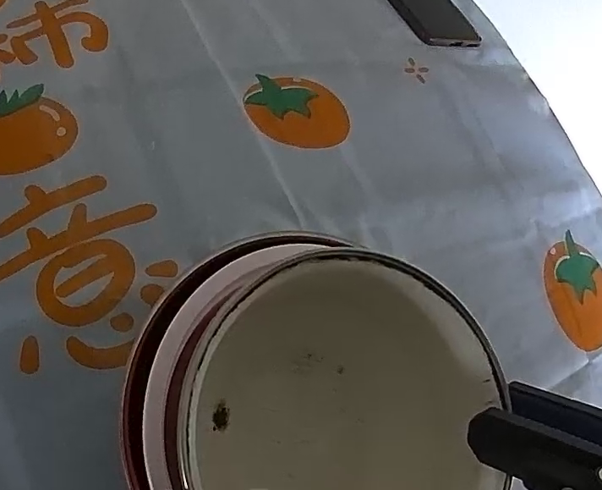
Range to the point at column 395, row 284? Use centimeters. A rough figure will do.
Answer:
17 cm
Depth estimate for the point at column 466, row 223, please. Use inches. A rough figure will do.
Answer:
12 in
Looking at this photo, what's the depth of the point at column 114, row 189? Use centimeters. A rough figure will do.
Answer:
23 cm
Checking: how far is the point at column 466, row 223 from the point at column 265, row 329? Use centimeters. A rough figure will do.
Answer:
18 cm
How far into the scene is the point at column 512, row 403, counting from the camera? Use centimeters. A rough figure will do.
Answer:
16 cm
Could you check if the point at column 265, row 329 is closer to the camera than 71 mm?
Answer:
No
